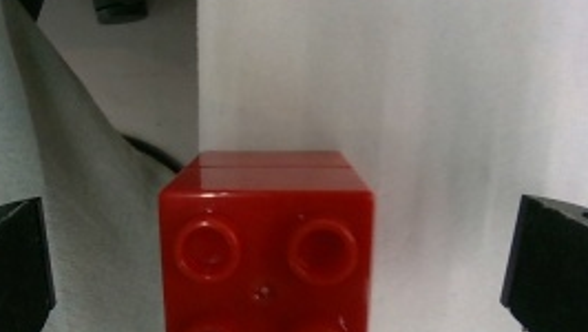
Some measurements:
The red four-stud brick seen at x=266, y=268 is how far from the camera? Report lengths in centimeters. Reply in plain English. The distance from the camera to the red four-stud brick seen at x=266, y=268 is 6.8 centimetres.
